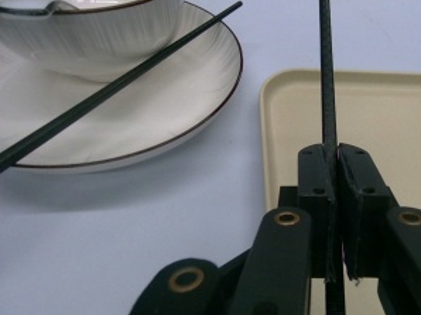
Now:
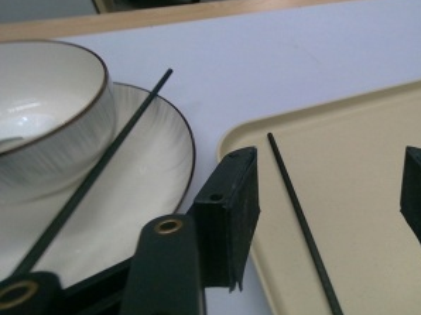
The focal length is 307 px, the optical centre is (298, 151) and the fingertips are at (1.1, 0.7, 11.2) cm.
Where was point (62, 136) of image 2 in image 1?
[123, 15]
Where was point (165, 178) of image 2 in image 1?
[205, 97]
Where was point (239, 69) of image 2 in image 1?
[306, 24]
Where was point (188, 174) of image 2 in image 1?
[224, 98]
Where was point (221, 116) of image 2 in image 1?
[276, 60]
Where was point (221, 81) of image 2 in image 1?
[285, 30]
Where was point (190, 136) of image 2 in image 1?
[239, 65]
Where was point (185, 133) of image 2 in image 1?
[236, 61]
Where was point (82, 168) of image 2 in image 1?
[132, 61]
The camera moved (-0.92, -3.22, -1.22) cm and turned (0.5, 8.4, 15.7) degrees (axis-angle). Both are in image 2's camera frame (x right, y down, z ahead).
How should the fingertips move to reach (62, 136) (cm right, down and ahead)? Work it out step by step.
Match in image 1: (123, 15)
Lens distortion: small
Without the rotation = (123, 15) rotated by (-0.5, -8.4, -15.7) degrees = (24, 68)
Disparity in y = 68 - 136 = -68 px
Pixels from centre = 68 - 151 = -83 px
Depth = (focal length · move down - pixels from centre · move ahead) / disparity = (307 · (-3.22) - (-83) · (-1.22)) / (-68) = (-988.54 - 101.26) / (-68) = -1089.8 / (-68) = 16.0 cm
Right of the camera = (x - centre x) · depth / focal length = (62 - 298) · 16.0 / 307 = -12.3 cm
Down from the camera = (y - centre y) · depth / focal length = (136 - 151) · 16.0 / 307 = -0.8 cm
Offset = (right, down, depth) - fingertips = (-12.3, -0.8, 16.0) - (1.1, 0.7, 11.2) = (-13.4, -1.5, 4.8) cm
Between the fingers? no
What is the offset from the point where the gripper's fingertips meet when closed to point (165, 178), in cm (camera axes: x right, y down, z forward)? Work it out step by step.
Match in image 1: (205, 97)
Lens distortion: small
Without the rotation = (205, 97) rotated by (-0.5, -8.4, -15.7) degrees = (142, 132)
Disparity in y = 132 - 178 = -46 px
Pixels from centre = 132 - 151 = -19 px
Depth = (focal length · move down - pixels from centre · move ahead) / disparity = (307 · (-3.22) - (-19) · (-1.22)) / (-46) = (-988.54 - 23.18) / (-46) = -1011.72 / (-46) = 22.0 cm
Right of the camera = (x - centre x) · depth / focal length = (165 - 298) · 22.0 / 307 = -9.5 cm
Down from the camera = (y - centre y) · depth / focal length = (178 - 151) · 22.0 / 307 = 1.9 cm
Offset = (right, down, depth) - fingertips = (-9.5, 1.9, 22.0) - (1.1, 0.7, 11.2) = (-10.6, 1.2, 10.8) cm
Between the fingers? no
